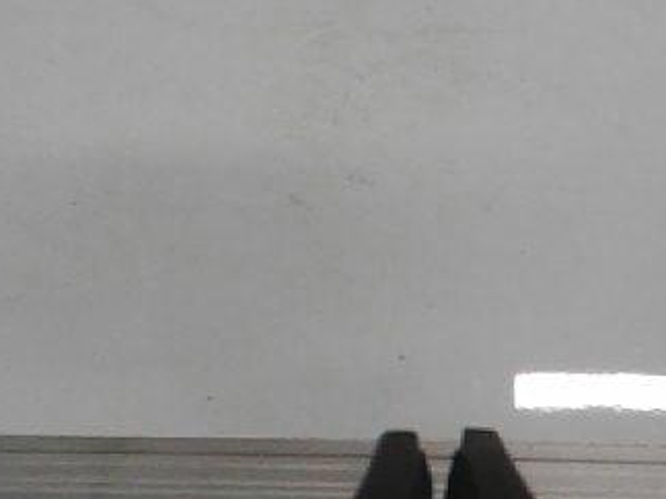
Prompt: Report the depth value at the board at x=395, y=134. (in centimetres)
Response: 18.6 centimetres

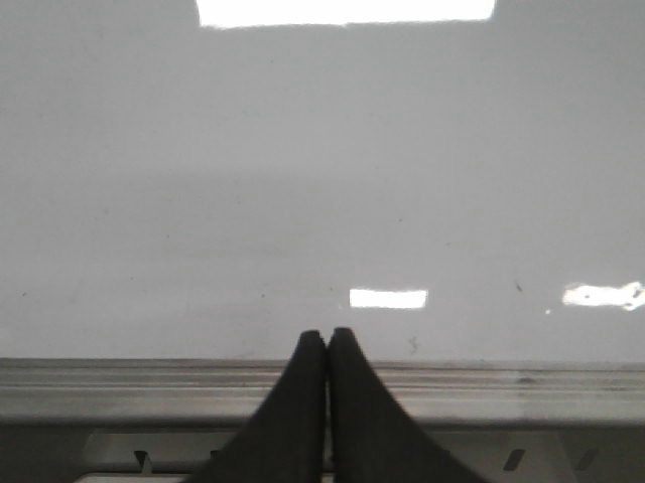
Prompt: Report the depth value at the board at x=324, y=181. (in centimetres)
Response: 16.8 centimetres

